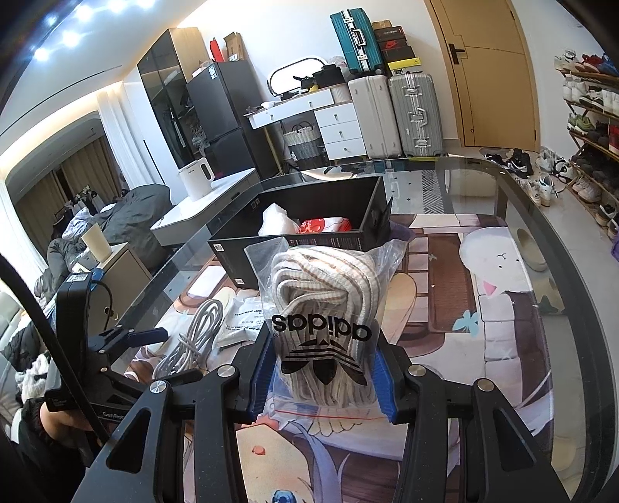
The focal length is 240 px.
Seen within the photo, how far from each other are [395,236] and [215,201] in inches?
41.86

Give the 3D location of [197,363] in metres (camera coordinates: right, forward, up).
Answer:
(-0.118, 0.191, -0.090)

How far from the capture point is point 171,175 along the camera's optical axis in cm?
264.5

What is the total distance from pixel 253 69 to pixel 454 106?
2063 mm

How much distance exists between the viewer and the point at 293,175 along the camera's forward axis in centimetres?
63.9

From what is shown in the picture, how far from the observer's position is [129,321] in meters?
0.325

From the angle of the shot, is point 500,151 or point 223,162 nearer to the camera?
point 500,151

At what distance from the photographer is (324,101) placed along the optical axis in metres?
1.557

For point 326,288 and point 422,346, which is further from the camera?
point 422,346

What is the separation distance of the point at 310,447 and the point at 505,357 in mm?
156

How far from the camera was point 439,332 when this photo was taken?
0.167m

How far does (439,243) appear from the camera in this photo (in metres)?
0.247

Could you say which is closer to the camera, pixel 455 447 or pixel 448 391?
pixel 448 391

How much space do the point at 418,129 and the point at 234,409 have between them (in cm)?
191.7

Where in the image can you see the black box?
(310, 228)

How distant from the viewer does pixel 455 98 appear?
1471mm

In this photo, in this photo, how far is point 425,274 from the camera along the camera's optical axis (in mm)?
218

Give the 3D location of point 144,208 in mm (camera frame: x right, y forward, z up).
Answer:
(-1398, 1455, 474)
